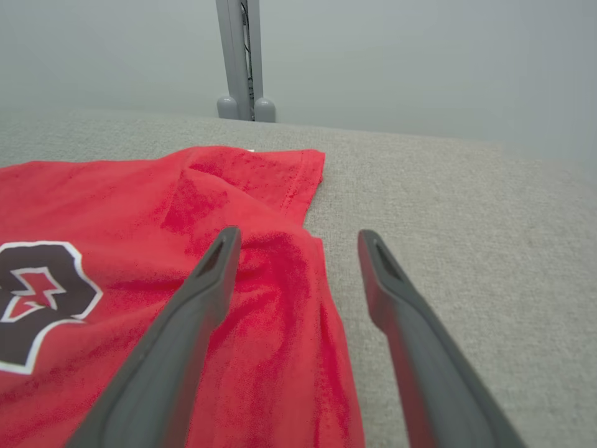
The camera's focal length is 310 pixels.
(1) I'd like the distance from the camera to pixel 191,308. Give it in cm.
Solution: 7 cm
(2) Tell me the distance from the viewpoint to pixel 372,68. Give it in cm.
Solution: 49 cm
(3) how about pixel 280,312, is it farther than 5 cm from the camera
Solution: yes
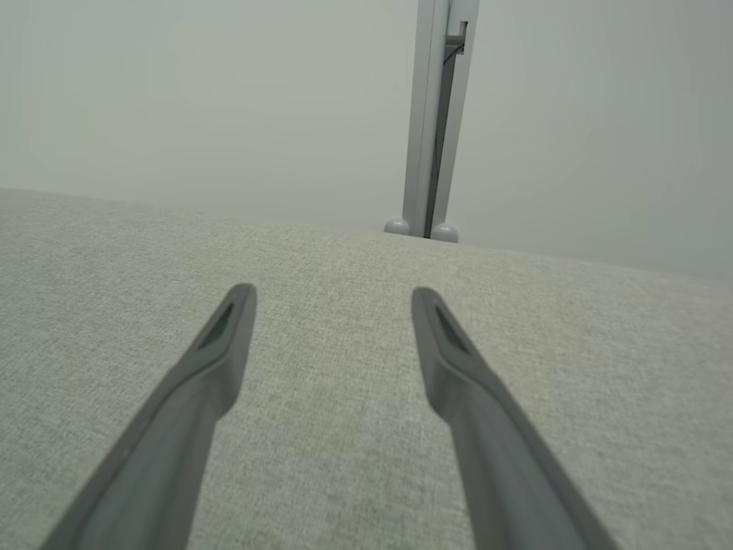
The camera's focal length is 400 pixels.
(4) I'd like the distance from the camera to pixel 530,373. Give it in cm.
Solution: 18 cm
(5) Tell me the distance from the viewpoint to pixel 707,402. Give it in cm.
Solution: 17 cm
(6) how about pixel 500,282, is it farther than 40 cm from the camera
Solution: no
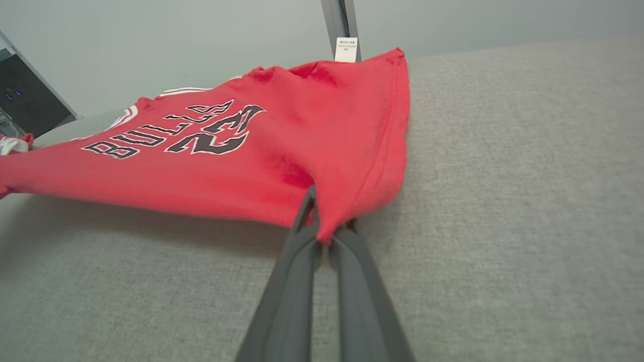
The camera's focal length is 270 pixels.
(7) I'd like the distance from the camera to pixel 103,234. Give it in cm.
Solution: 20 cm
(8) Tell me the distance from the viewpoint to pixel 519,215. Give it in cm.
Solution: 13 cm
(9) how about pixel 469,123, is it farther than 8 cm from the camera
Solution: yes
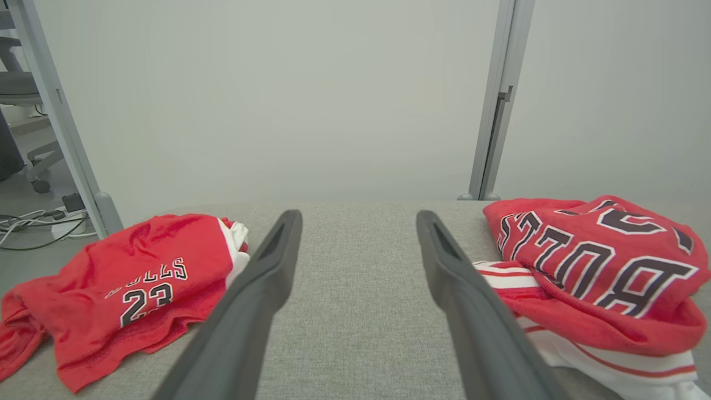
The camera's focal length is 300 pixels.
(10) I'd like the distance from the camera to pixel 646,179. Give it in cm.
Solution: 70 cm
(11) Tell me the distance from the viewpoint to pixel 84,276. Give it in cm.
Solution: 26 cm
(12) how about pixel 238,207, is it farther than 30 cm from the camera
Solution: yes
